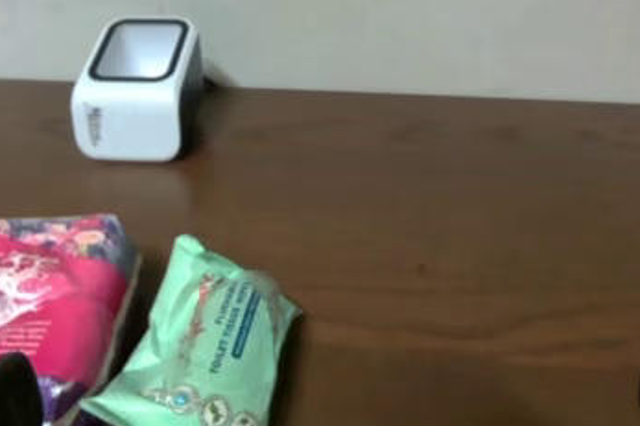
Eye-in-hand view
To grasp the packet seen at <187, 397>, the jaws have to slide left.
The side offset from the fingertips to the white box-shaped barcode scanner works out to 147 mm to the left.
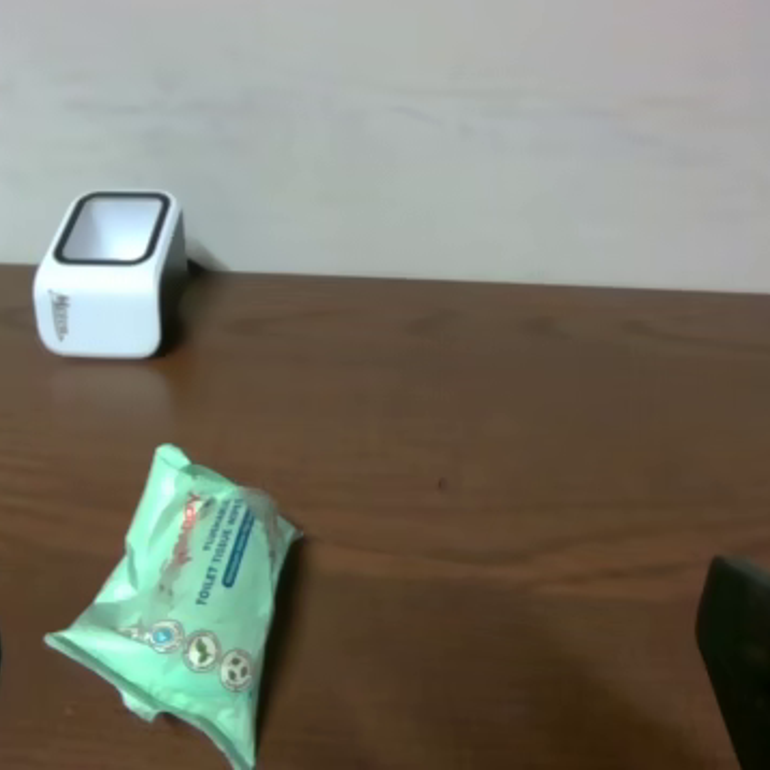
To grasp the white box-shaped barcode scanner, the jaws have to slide left.
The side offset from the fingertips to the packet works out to 57 mm to the left.
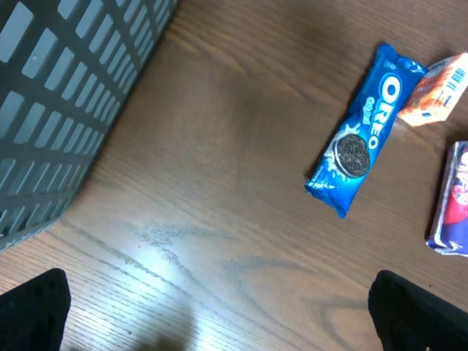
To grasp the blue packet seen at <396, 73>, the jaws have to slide right.
